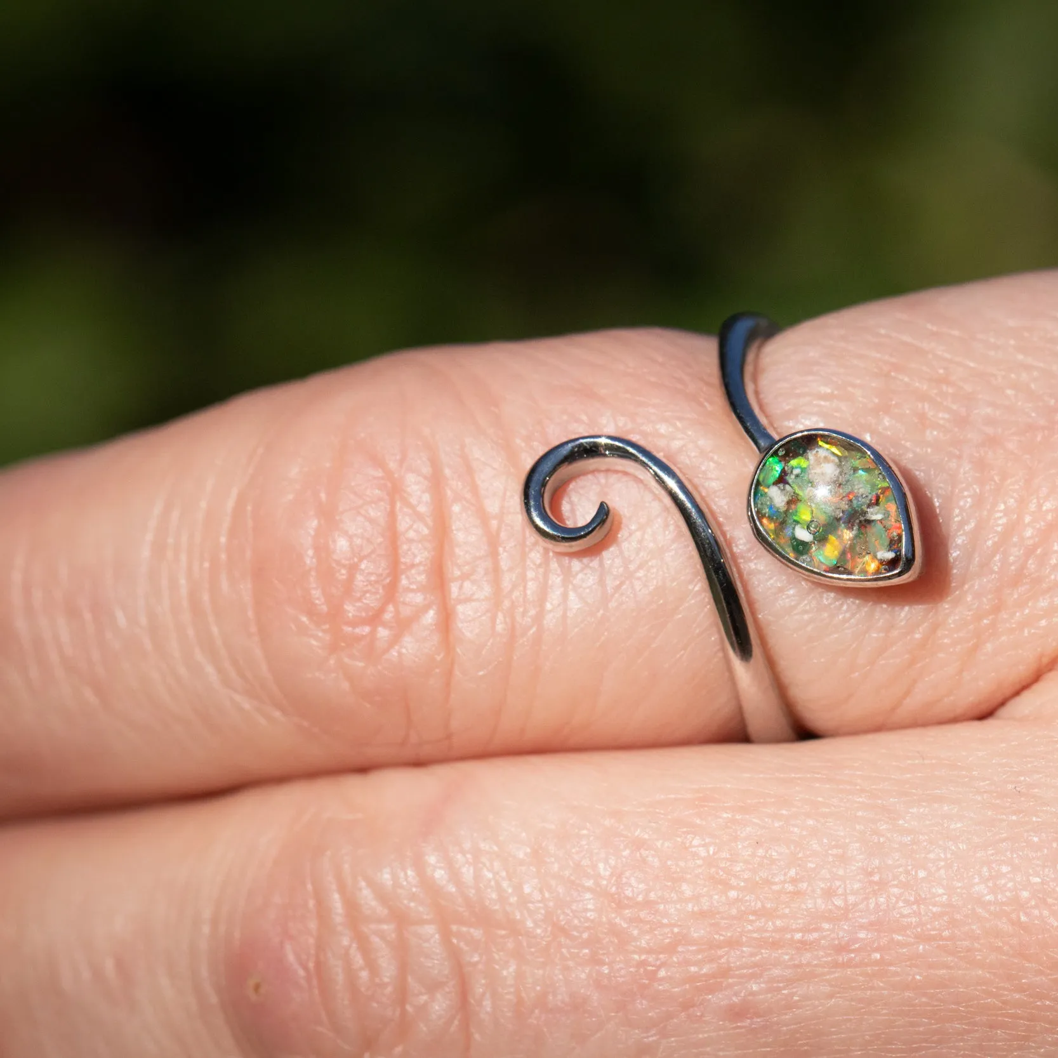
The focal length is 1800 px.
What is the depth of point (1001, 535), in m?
0.090
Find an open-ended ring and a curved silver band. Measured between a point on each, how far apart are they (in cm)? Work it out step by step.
Open-ended ring: pixel (784, 509), depth: about 8.8 cm
Curved silver band: pixel (705, 542), depth: about 8.8 cm
Offset across the image: about 0.4 cm
Depth offset = 8.8 - 8.8 = 0.0 cm
Straight-line distance = sqrt(offset across the image^2 + depth offset^2) = sqrt(0.4^2 + 0.0^2) = 0.4 cm
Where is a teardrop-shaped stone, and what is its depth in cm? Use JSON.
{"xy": [829, 506], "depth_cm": 8.8}
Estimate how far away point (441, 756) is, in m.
0.095
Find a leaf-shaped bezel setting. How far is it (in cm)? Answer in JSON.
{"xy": [903, 516], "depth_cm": 8.7}
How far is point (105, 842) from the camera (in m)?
0.101
